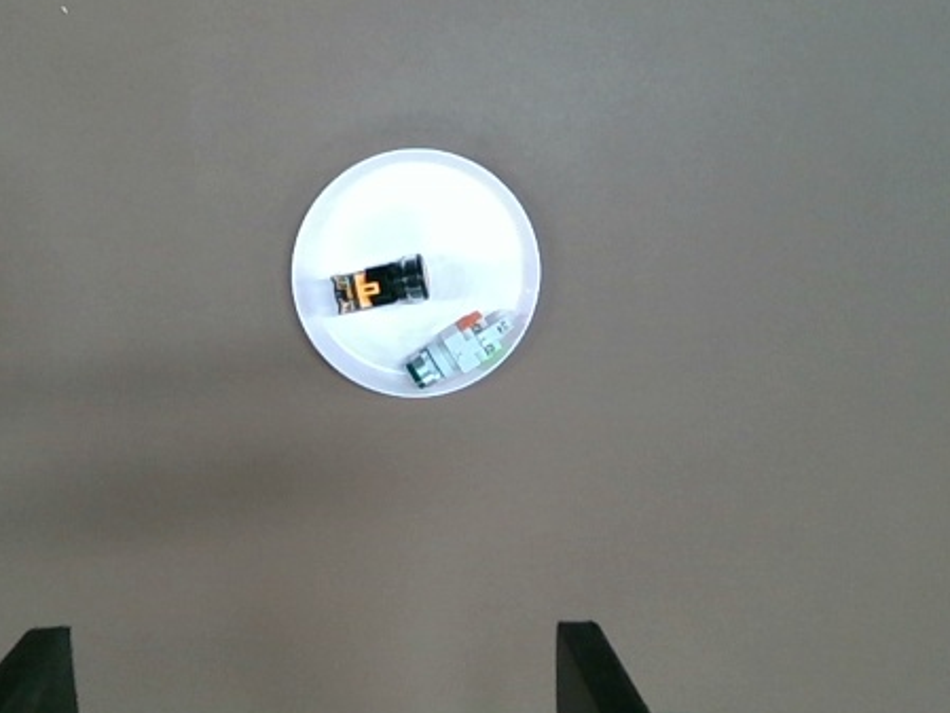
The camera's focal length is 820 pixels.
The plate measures 18 cm across.
